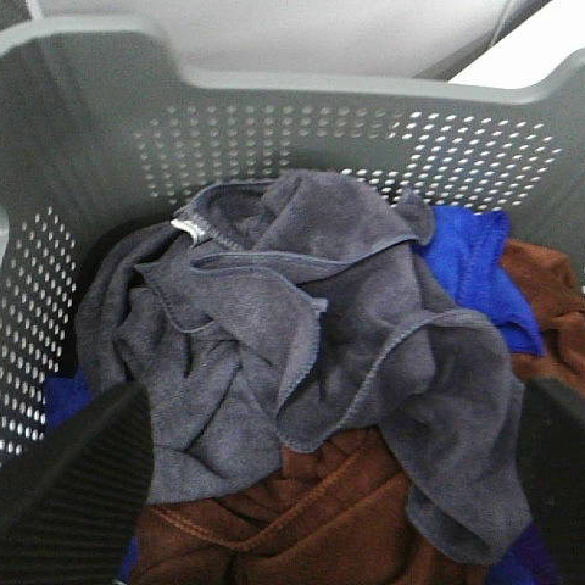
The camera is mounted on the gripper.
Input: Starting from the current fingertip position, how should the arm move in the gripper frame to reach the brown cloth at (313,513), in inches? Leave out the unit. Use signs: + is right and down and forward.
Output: -0.3, +5.9, +5.4
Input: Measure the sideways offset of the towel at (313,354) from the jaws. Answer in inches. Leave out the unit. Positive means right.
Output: -0.3
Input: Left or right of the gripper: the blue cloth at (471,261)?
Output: right
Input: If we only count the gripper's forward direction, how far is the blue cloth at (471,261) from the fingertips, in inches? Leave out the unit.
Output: 10.0
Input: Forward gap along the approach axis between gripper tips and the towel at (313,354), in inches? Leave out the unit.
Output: 5.6
